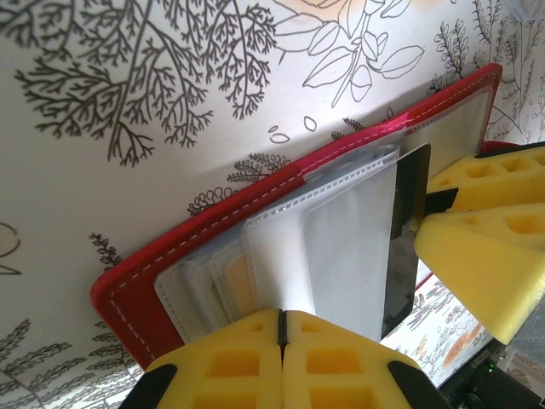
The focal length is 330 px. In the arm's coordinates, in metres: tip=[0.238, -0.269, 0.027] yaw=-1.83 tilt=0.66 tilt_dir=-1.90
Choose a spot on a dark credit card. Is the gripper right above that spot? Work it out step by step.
Dark credit card: pixel (408, 231)
Where the gripper would land: (252, 297)
Offset right in the picture ≈ 0.059 m
Offset up in the picture ≈ 0.008 m
Picture right, in the arm's axes = (cos(yaw), sin(yaw)) = (cos(-1.83), sin(-1.83)) = (-0.256, -0.967)
Picture up, in the arm's axes = (-sin(yaw), cos(yaw)) = (0.967, -0.256)
Move = offset right × picture right + offset up × picture up = 0.059 × (-0.256, -0.967) + 0.008 × (0.967, -0.256) = (-0.007, -0.059) m
Target = tip + move = (0.238, -0.269) + (-0.007, -0.059) = (0.231, -0.328) m
Distance to move = √((-0.007)² + (-0.059)²) = 0.059 m
Lined up (within 0.02 m)? 0.059 ≥ 0.02, so no
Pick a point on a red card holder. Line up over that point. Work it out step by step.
Red card holder: pixel (140, 294)
Where the gripper would land: (252, 297)
Offset right in the picture ≈ -0.031 m
Offset up in the picture ≈ 0.022 m
Picture right, in the arm's axes = (cos(yaw), sin(yaw)) = (cos(-1.83), sin(-1.83)) = (-0.256, -0.967)
Picture up, in the arm's axes = (-sin(yaw), cos(yaw)) = (0.967, -0.256)
Move = offset right × picture right + offset up × picture up = -0.031 × (-0.256, -0.967) + 0.022 × (0.967, -0.256) = (0.029, 0.024) m
Target = tip + move = (0.238, -0.269) + (0.029, 0.024) = (0.267, -0.245) m
Distance to move = √(0.029² + 0.024²) = 0.038 m
Lined up already (within 0.02 m)? 0.038 ≥ 0.02, so no
